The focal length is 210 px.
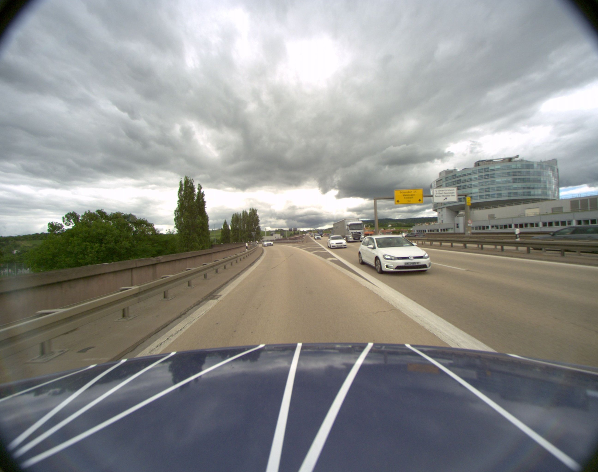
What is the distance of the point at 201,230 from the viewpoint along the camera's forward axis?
133 ft

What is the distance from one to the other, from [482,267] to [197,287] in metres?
11.0

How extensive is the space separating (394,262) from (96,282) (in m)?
9.23

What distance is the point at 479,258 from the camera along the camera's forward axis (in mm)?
10504

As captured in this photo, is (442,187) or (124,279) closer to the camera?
(124,279)

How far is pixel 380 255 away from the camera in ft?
28.7

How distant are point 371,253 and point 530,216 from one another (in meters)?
83.1

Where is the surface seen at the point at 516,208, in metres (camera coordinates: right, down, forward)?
(68.72, -9.32, 66.64)

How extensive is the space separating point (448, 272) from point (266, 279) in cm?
705

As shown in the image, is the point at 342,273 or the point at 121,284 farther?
the point at 342,273

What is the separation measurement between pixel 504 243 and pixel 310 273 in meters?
10.4

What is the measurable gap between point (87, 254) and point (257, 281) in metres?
36.9

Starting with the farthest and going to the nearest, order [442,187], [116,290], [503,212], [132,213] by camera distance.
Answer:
[503,212] → [132,213] → [442,187] → [116,290]

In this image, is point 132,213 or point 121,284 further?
point 132,213

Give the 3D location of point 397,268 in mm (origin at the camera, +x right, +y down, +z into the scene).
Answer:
(4237, 1335, 9174)

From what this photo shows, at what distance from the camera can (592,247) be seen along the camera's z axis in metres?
7.59

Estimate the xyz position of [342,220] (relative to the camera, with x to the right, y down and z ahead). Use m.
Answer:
(7.56, -3.08, 37.22)

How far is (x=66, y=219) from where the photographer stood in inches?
1451

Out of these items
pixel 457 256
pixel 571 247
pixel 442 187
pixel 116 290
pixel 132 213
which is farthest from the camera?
pixel 132 213

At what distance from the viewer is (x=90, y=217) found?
3641 centimetres

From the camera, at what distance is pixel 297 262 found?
45.8ft

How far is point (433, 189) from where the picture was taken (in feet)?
110

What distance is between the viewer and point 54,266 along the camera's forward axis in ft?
91.5
